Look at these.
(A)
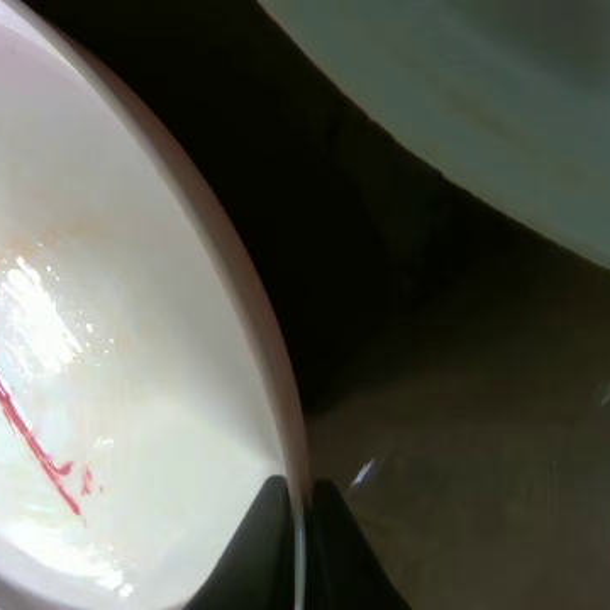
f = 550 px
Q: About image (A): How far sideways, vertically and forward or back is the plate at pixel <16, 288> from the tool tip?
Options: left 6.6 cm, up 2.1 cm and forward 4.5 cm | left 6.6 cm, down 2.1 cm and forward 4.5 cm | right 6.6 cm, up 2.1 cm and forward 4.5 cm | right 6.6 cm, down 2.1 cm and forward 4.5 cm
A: left 6.6 cm, up 2.1 cm and forward 4.5 cm
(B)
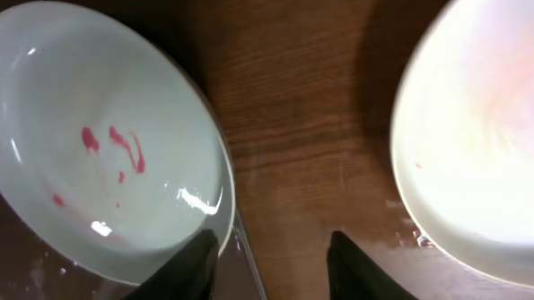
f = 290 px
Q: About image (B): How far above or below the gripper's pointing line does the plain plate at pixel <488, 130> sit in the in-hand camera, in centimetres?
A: Up 0.7 cm
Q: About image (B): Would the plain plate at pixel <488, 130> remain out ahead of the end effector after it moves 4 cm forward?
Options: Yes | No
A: Yes
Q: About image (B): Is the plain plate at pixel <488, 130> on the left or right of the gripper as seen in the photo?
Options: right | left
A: right
